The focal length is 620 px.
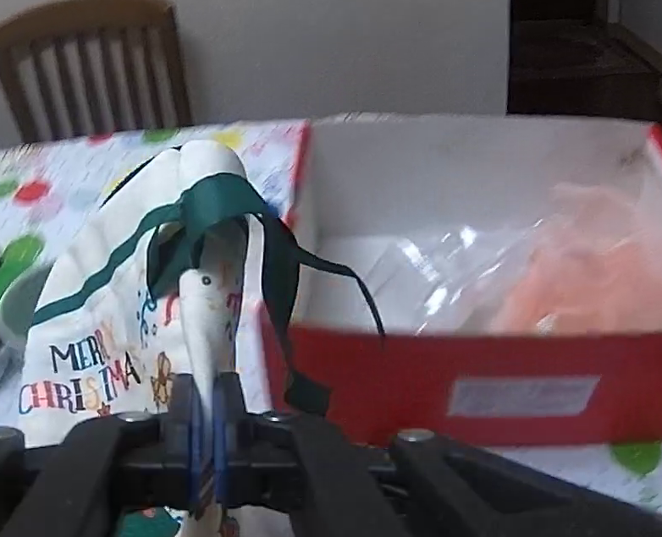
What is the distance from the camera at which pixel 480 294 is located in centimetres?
38.8

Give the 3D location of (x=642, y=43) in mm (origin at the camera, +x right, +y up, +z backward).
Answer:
(1534, 1025, -2618)

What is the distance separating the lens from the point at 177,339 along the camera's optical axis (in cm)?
15.2

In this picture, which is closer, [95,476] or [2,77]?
[95,476]

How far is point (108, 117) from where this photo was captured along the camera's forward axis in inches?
52.48

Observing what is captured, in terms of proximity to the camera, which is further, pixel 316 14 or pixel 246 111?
pixel 246 111

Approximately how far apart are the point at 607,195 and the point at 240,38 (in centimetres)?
106.9

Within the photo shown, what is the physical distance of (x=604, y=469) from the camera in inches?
13.63

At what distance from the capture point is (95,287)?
182 mm

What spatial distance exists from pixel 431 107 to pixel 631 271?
115.8cm

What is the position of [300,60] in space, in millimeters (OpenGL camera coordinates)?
(-57, 458, -1340)

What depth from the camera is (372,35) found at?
131.9 cm

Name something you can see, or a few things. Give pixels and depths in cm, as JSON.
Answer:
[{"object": "red box", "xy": [516, 383], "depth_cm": 31.6}]

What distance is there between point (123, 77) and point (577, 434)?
3.988ft

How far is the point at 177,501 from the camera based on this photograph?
9.3cm

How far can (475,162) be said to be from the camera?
47.2 centimetres

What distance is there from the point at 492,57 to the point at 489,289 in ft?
3.728

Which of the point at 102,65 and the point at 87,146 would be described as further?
the point at 102,65
